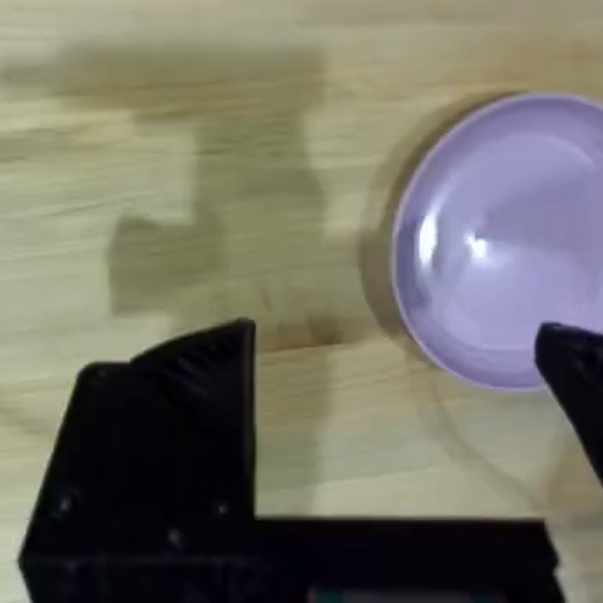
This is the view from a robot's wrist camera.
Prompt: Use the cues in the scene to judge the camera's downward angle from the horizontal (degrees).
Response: 72 deg

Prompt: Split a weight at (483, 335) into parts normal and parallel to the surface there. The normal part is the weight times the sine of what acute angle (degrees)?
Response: 82 deg

